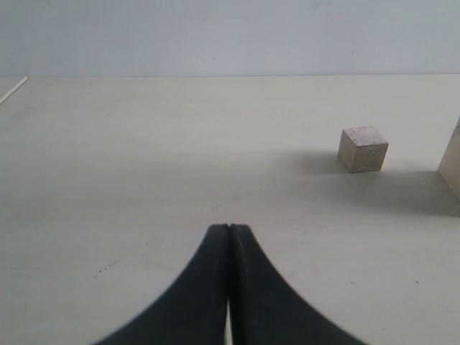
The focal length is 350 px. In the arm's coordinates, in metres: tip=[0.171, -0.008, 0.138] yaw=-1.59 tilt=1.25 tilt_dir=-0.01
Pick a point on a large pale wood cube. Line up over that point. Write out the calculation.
Large pale wood cube: pixel (449, 168)
Spot straight below the gripper: below the image
Offset right in the image ≈ 0.247 m
Offset up in the image ≈ 0.237 m
Image right, in the arm's axes = (cos(yaw), sin(yaw)) = (cos(-1.59), sin(-1.59)) = (-0.019, -1.000)
Image up, in the arm's axes = (-sin(yaw), cos(yaw)) = (1.000, -0.019)
Move = offset right × image right + offset up × image up = 0.247 × (-0.019, -1.000) + 0.237 × (1.000, -0.019) = (0.232, -0.252) m
Target = tip + move = (0.171, -0.008) + (0.232, -0.252) = (0.403, -0.260) m
Length of the move = √(0.232² + (-0.252)²) = 0.343 m
Lined up to begin with (within 0.02 m)? 0.343 ≥ 0.02, so no
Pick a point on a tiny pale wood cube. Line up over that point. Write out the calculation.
Tiny pale wood cube: pixel (363, 147)
Spot straight below the gripper: below the image
Offset right in the image ≈ 0.150 m
Offset up in the image ≈ 0.251 m
Image right, in the arm's axes = (cos(yaw), sin(yaw)) = (cos(-1.59), sin(-1.59)) = (-0.019, -1.000)
Image up, in the arm's axes = (-sin(yaw), cos(yaw)) = (1.000, -0.019)
Move = offset right × image right + offset up × image up = 0.150 × (-0.019, -1.000) + 0.251 × (1.000, -0.019) = (0.248, -0.155) m
Target = tip + move = (0.171, -0.008) + (0.248, -0.155) = (0.419, -0.163) m
Length of the move = √(0.248² + (-0.155)²) = 0.292 m
Lined up to begin with (within 0.02 m)? 0.292 ≥ 0.02, so no
